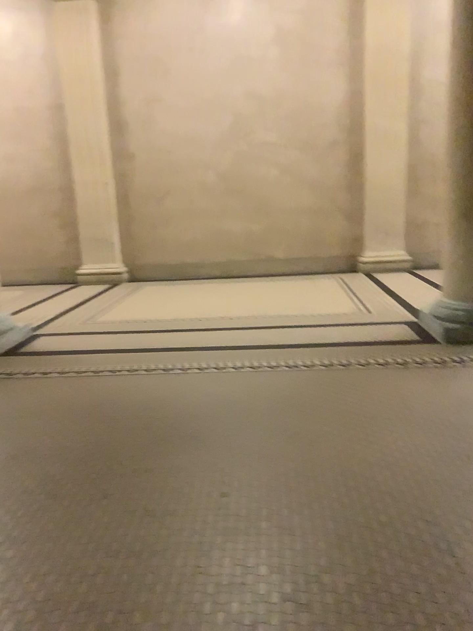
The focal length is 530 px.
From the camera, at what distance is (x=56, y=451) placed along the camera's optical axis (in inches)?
98.8

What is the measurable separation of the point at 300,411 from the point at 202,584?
4.58 ft

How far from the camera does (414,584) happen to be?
5.10ft

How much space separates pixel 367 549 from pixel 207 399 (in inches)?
60.8

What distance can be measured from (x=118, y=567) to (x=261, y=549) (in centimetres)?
46

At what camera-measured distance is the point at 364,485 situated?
6.90 feet

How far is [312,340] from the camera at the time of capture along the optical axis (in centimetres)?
431

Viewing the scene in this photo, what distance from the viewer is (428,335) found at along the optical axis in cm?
423

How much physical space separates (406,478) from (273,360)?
1769 millimetres

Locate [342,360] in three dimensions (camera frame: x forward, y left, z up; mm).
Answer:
(3771, -768, -368)

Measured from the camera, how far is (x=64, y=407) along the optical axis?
307 cm

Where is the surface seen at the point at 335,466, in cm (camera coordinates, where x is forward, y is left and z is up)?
(227, -43, -68)

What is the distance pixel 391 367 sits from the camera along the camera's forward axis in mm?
3574

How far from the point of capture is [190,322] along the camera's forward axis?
4.82 metres

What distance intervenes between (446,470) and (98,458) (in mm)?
1530

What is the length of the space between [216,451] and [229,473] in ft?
0.72

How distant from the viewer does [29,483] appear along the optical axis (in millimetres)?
2221

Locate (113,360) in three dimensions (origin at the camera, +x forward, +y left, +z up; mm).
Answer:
(3938, 916, -385)

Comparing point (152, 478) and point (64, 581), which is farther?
point (152, 478)
